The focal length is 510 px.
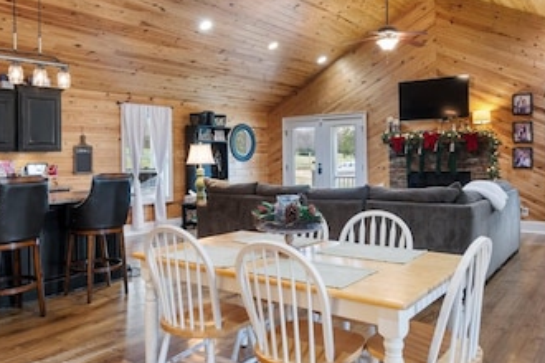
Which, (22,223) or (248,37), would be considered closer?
(22,223)

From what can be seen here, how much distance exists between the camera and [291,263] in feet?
7.12

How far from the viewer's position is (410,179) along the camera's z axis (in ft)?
27.8

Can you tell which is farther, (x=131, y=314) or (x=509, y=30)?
(x=509, y=30)

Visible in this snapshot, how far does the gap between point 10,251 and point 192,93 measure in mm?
4955

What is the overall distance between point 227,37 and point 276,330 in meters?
5.61

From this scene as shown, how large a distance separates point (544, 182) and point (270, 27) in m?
4.80

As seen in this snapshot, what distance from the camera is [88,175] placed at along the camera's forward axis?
7.54 m

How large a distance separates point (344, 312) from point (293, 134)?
27.7 ft

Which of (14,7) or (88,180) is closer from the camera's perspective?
(14,7)

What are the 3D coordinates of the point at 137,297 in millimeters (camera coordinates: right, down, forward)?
(-1204, 1029, 4665)

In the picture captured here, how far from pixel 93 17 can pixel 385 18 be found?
498cm

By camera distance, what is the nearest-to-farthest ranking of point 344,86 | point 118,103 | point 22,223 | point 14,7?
point 22,223
point 14,7
point 118,103
point 344,86

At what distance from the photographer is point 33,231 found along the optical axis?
13.2ft

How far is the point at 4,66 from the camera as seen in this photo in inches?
247

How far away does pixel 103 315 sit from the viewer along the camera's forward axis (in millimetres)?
4161

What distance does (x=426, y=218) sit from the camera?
15.9 ft

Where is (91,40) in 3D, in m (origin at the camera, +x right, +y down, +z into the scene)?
(-2.28, -1.78, 6.36)

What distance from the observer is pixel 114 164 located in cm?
791

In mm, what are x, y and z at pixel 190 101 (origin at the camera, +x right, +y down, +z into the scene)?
(-1434, -1415, 8926)

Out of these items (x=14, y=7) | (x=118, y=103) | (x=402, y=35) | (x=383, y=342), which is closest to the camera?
(x=383, y=342)

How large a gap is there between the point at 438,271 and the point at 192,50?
18.9 ft

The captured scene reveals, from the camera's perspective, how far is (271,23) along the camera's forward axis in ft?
24.0
